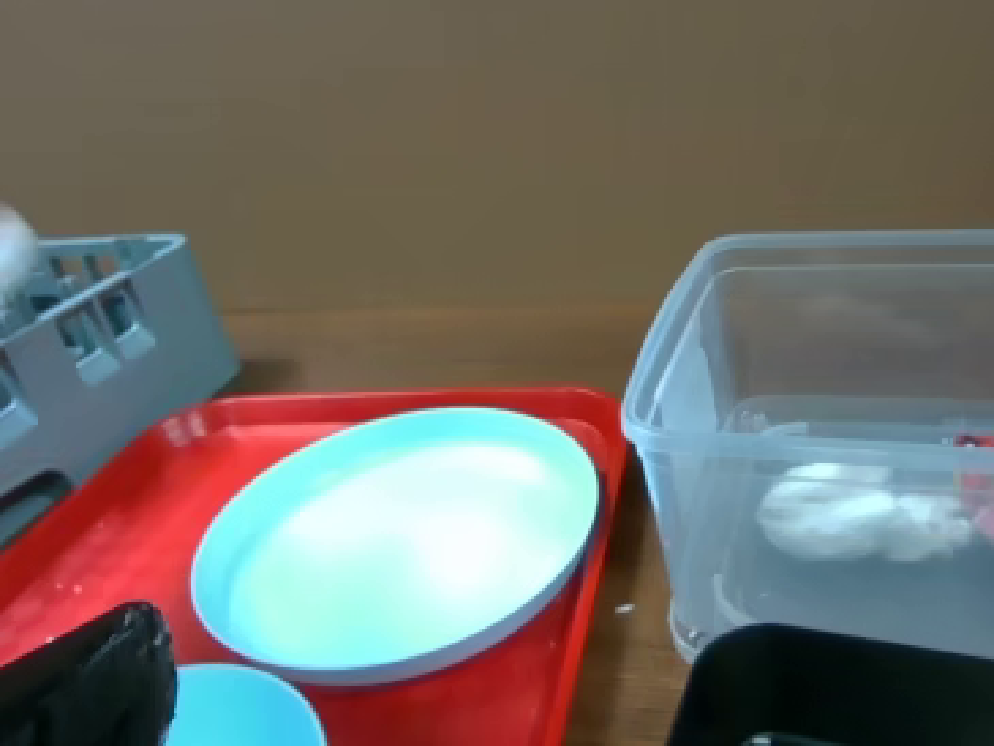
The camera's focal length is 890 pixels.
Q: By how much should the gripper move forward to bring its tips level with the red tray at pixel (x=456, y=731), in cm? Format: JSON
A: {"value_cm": 15.2}
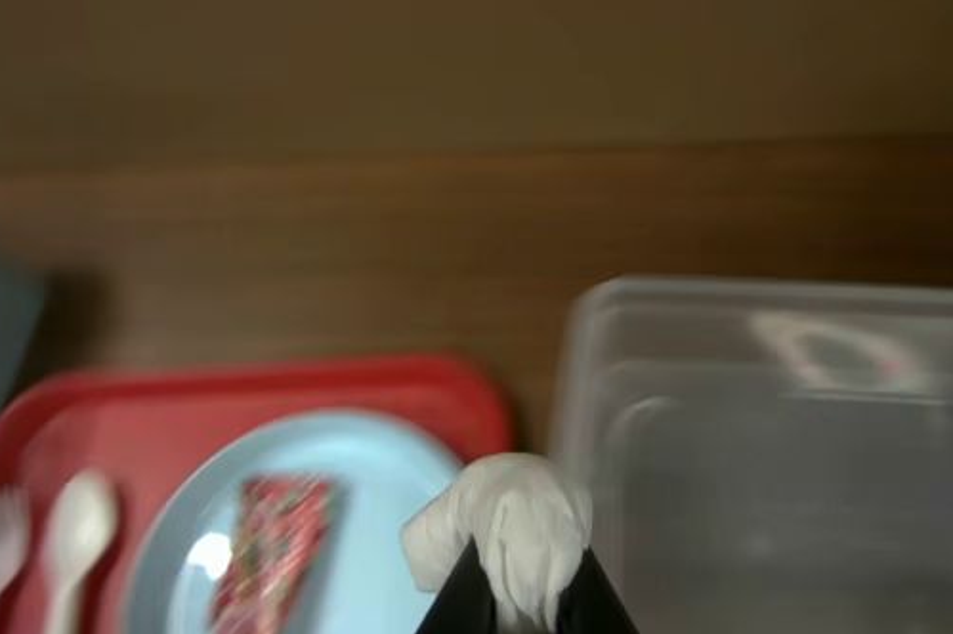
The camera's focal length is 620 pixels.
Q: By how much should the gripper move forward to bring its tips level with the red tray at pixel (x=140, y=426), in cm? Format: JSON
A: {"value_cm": 22.4}
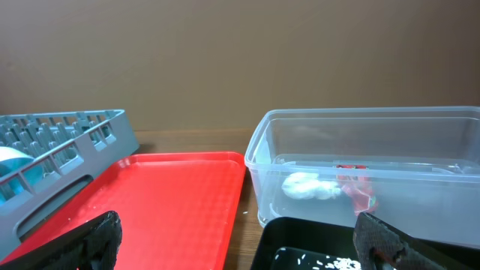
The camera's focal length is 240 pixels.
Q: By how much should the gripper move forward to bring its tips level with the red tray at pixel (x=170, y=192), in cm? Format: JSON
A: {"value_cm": 26.9}
